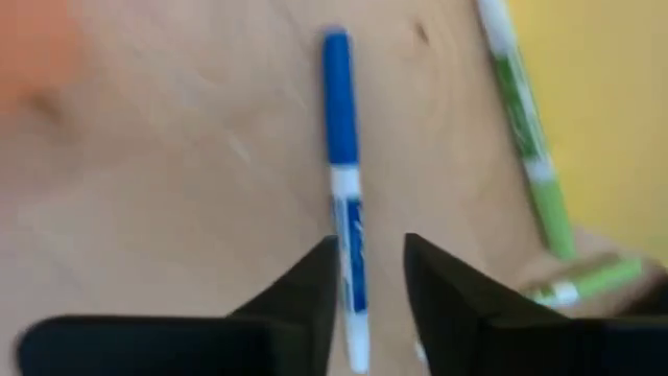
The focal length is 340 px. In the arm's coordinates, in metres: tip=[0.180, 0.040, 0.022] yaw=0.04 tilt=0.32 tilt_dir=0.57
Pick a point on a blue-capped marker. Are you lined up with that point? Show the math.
Blue-capped marker: at (339, 157)
Going straight down, the gripper lands at: (345, 225)
Error right in the image: about -0.002 m
Error up in the image: about 0.026 m
Image right, in the arm's axes = (cos(yaw), sin(yaw)) = (cos(0.04), sin(0.04)) = (0.999, 0.040)
Image up, in the arm's axes = (-sin(yaw), cos(yaw)) = (-0.040, 0.999)
Move = error right * image right + error up * image up = -0.002 * (0.999, 0.040) + 0.026 * (-0.040, 0.999) = (-0.003, 0.026) m
Goal = tip + move = (0.180, 0.040) + (-0.003, 0.026) = (0.177, 0.066) m
Distance to move = sqrt((-0.003)^2 + 0.026^2) = 0.026 m
Lined up (within 0.02 m)? 0.026 >= 0.02, so no
